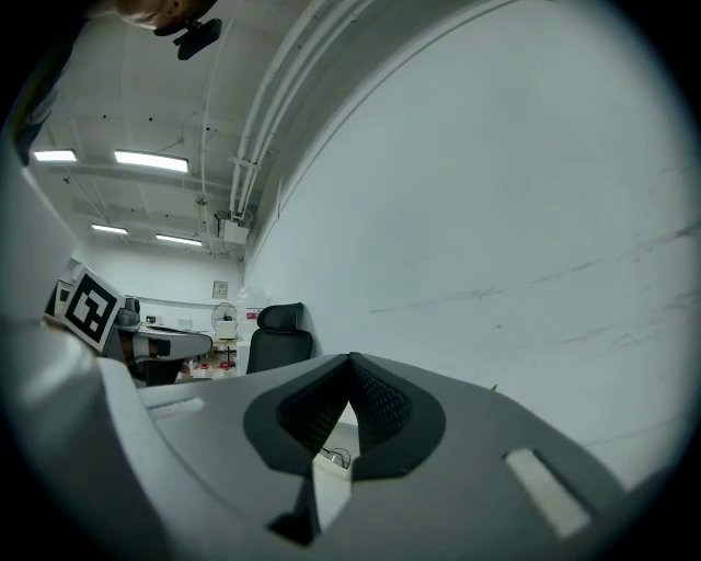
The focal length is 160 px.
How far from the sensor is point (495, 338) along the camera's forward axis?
0.23m

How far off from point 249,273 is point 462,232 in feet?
13.09

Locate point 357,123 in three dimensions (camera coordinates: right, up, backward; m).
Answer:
(0.037, 0.784, -0.676)

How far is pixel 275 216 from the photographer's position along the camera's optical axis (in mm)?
1732

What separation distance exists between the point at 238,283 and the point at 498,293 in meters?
5.79

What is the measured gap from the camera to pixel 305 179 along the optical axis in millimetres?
1140

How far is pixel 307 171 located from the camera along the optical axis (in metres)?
1.14

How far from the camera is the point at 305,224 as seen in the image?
98.9 centimetres

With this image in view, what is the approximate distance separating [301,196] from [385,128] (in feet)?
2.57

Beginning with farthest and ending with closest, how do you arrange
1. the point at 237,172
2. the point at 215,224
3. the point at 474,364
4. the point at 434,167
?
the point at 215,224
the point at 237,172
the point at 434,167
the point at 474,364

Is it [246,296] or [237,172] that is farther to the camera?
[237,172]

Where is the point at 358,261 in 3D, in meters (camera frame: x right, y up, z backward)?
(0.028, 0.046, -0.556)

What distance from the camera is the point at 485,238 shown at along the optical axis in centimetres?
26.7

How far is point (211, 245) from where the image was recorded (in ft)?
12.28

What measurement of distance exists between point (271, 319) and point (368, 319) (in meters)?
0.66

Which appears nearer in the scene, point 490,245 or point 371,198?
point 490,245

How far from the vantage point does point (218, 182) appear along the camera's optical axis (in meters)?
2.32

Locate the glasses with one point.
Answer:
(336, 457)
